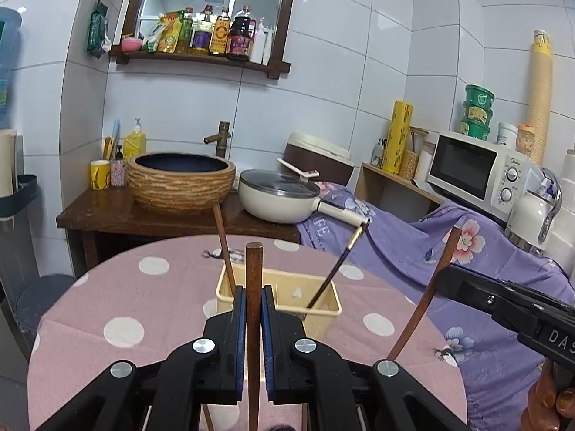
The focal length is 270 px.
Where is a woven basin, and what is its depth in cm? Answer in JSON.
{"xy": [181, 183], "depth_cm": 75.8}
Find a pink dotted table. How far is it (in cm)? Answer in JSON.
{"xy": [99, 326], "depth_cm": 37.3}
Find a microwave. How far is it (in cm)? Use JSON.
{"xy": [474, 170], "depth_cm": 73.6}
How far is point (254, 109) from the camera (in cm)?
112.0
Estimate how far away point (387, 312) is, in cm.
52.3
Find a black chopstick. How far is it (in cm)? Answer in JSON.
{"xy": [330, 276], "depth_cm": 33.6}
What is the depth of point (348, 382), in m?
0.061
